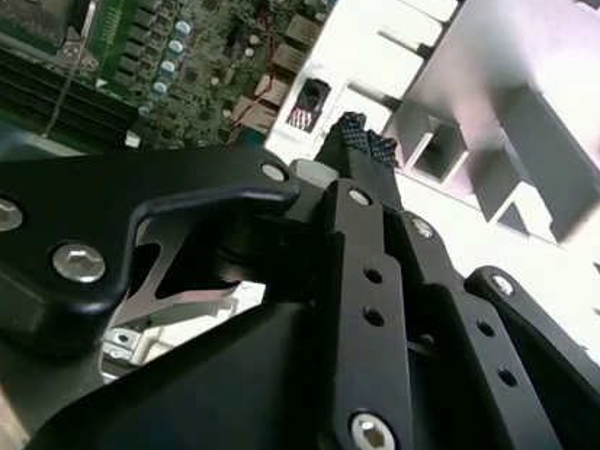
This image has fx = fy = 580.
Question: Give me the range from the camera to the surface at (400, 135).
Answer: Maybe 38.2 cm.

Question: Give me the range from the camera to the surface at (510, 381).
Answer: Maybe 8.6 cm.

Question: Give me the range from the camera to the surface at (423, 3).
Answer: Maybe 33.8 cm.

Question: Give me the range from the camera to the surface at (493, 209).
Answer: Maybe 37.2 cm.

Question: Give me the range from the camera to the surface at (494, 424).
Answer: Maybe 7.5 cm.

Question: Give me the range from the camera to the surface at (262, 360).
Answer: Maybe 7.7 cm.

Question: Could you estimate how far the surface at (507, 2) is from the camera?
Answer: Estimated at 33.0 cm.

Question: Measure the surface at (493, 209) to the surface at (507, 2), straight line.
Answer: About 12.8 cm.

